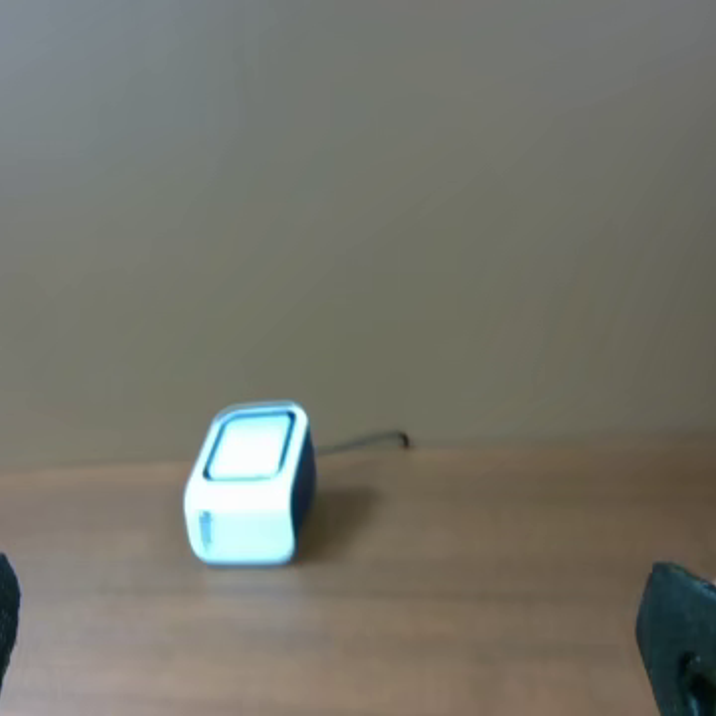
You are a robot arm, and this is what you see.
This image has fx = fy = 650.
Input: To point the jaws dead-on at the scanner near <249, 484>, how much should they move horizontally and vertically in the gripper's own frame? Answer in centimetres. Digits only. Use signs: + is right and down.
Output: [-6.4, 23.2]
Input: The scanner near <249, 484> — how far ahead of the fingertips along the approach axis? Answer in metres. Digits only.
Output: 0.348
